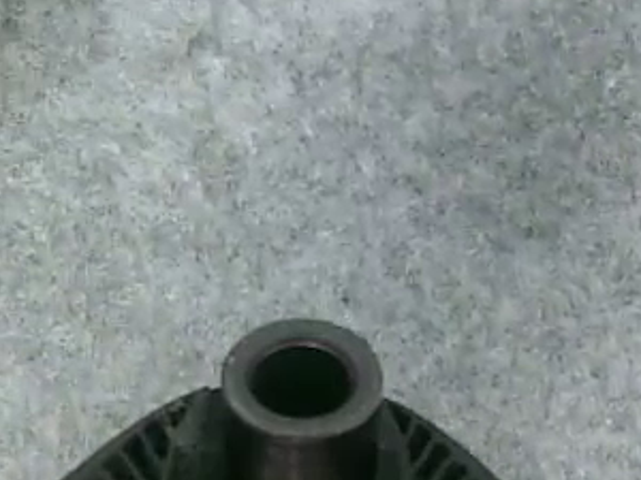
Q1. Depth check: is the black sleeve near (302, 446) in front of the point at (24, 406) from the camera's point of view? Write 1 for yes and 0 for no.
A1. 1

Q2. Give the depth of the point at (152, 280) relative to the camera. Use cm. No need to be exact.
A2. 27

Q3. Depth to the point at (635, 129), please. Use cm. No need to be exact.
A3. 29

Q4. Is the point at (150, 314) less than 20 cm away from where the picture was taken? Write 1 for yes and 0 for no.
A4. 0

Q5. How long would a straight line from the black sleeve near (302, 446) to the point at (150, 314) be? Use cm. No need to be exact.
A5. 16

